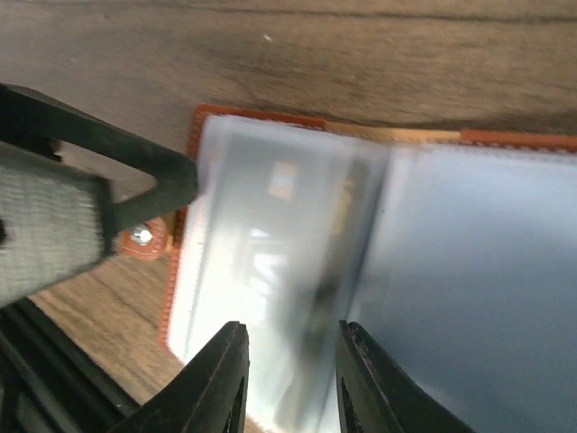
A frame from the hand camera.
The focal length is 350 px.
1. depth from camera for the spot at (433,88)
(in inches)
around 3.8 in
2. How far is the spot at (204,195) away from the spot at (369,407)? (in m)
around 0.088 m
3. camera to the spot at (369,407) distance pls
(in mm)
around 65 mm
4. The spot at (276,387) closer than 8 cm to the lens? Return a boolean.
false
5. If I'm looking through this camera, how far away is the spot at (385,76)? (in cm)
around 10.4 cm
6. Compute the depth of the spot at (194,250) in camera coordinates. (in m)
around 0.131 m
